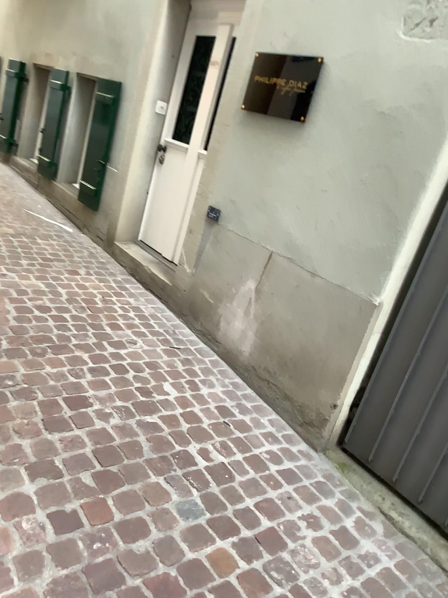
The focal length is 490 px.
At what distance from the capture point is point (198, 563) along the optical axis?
152 centimetres

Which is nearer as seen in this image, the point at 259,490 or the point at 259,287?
the point at 259,490

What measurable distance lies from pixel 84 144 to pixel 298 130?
2285 millimetres

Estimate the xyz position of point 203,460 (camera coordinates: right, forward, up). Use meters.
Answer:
(-0.08, 2.00, -0.68)

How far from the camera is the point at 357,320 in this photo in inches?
86.3

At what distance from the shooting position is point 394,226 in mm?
2072

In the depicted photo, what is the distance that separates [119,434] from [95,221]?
2595 millimetres

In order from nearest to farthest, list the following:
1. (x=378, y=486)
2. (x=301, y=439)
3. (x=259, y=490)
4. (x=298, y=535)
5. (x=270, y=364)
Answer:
(x=298, y=535), (x=259, y=490), (x=378, y=486), (x=301, y=439), (x=270, y=364)

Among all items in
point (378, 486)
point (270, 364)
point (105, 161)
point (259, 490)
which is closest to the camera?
point (259, 490)

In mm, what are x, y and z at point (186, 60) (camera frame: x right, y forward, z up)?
(-268, 3619, 1693)

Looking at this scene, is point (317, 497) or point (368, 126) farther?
point (368, 126)

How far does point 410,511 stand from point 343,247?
1.15 m

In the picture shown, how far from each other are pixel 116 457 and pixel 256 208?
1498mm

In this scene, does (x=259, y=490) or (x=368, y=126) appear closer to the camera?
(x=259, y=490)

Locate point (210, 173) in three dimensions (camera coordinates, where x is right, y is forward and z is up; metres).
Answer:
(-0.08, 2.94, 0.71)

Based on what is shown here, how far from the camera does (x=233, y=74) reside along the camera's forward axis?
288cm

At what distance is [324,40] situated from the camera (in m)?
2.39

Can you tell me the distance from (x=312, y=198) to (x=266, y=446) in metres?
1.19

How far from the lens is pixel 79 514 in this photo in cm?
157

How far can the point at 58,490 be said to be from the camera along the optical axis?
1631 millimetres

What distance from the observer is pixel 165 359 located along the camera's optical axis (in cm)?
269

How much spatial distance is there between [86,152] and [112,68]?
0.72 meters

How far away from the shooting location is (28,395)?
6.66 ft
